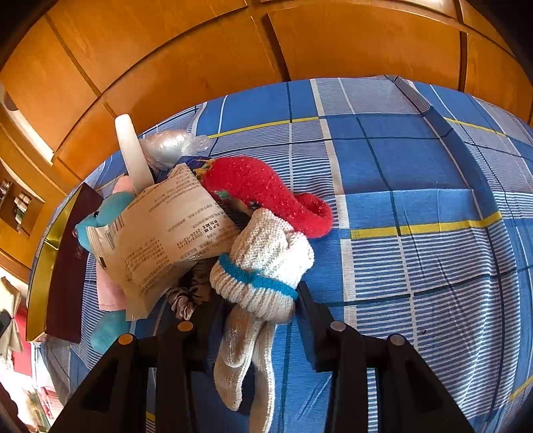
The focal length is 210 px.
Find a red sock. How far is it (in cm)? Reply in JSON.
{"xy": [263, 189], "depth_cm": 11.6}
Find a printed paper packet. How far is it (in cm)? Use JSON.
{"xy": [163, 226], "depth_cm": 11.7}
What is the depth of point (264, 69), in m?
0.27
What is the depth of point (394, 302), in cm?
9.7
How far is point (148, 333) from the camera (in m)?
0.12
